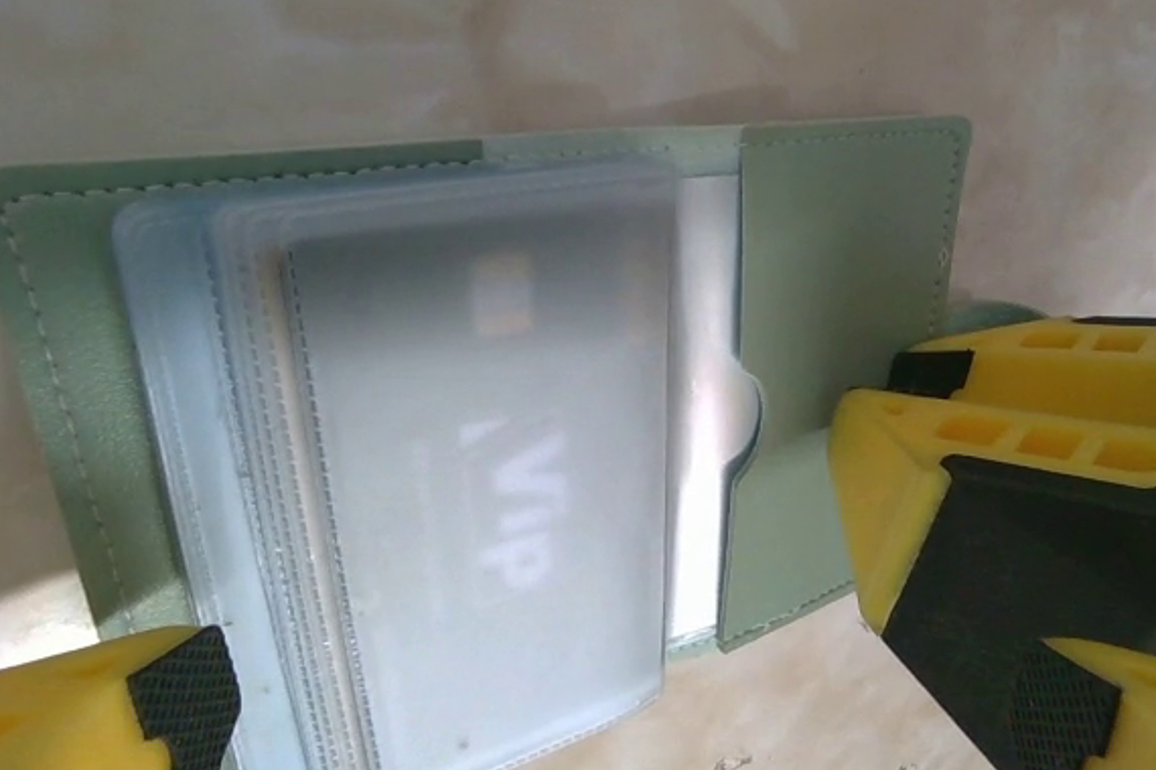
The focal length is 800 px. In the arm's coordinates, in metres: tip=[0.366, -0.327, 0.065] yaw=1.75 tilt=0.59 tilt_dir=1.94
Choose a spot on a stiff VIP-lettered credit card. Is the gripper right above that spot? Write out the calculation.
Stiff VIP-lettered credit card: pixel (489, 499)
Spot straight below the gripper: (505, 547)
Offset right in the picture ≈ -0.002 m
Offset up in the picture ≈ 0.008 m
Picture right, in the arm's axes = (cos(yaw), sin(yaw)) = (cos(1.75), sin(1.75)) = (-0.178, 0.984)
Picture up, in the arm's axes = (-sin(yaw), cos(yaw)) = (-0.984, -0.178)
Move = offset right × picture right + offset up × picture up = -0.002 × (-0.178, 0.984) + 0.008 × (-0.984, -0.178) = (-0.008, -0.003) m
Target = tip + move = (0.366, -0.327) + (-0.008, -0.003) = (0.358, -0.330) m
Length of the move = √((-0.008)² + (-0.003)²) = 0.009 m
Lined up (within 0.02 m)? 0.009 < 0.02, so yes
